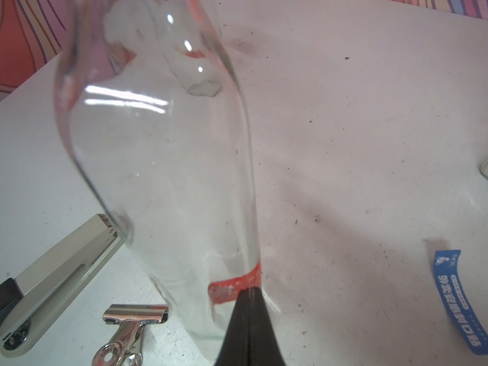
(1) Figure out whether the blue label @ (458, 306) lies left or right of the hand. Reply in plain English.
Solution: Compared with the jaws, the blue label @ (458, 306) is off to the right.
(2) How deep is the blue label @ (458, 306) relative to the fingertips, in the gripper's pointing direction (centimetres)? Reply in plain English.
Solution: The along-axis distance from the fingertips to the blue label @ (458, 306) works out to 5.5 cm.
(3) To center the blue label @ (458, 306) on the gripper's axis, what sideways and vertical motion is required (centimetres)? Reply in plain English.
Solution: To center the blue label @ (458, 306) on the tool axis, the gripper moves 18.2 cm right and 8.5 cm down.
